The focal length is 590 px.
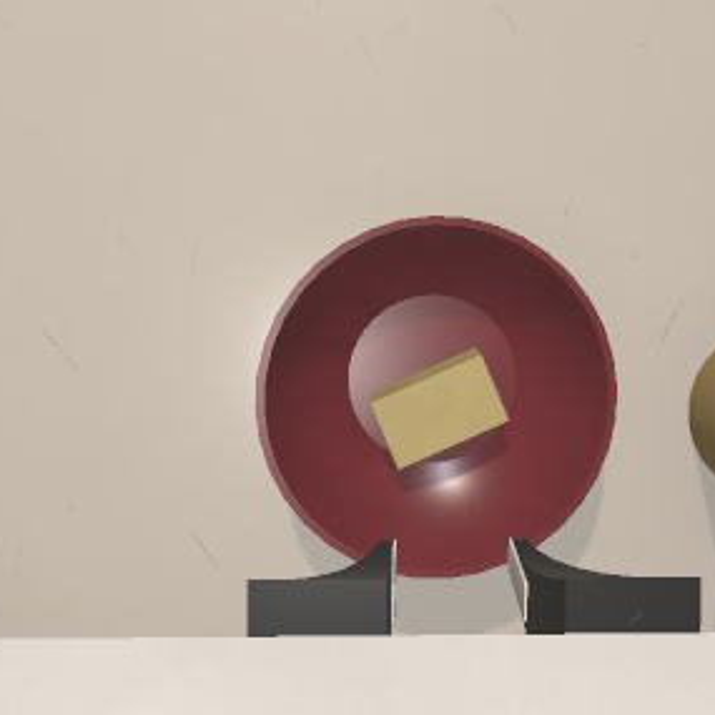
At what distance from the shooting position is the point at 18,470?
255 millimetres

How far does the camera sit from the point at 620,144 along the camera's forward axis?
8.60 inches

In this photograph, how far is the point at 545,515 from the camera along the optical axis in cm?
21.6

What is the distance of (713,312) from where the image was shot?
229mm

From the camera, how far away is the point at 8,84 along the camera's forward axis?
0.23 m

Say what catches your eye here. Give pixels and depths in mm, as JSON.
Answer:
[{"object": "block", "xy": [437, 407], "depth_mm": 219}, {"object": "bowl", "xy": [412, 327], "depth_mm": 233}]

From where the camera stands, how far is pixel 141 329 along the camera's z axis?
0.24 meters

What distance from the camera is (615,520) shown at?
24.6cm
